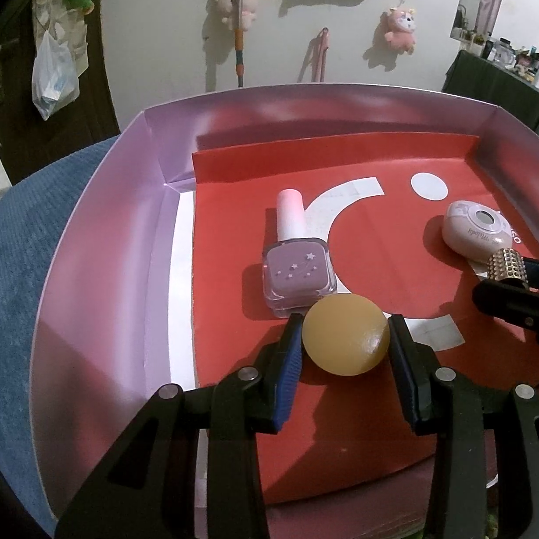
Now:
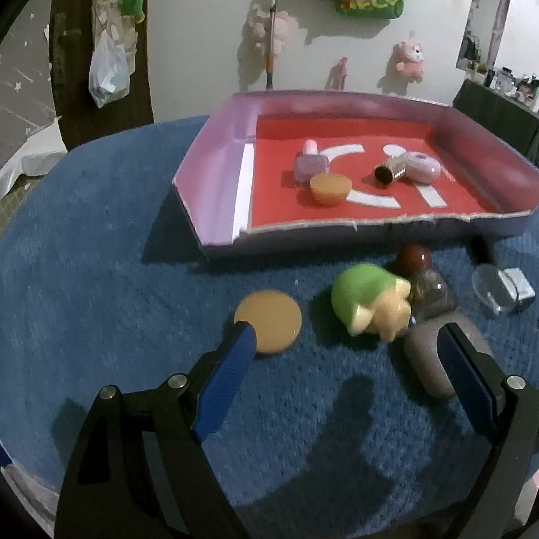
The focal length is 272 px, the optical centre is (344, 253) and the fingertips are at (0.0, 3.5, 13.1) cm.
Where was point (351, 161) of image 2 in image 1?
[365, 216]
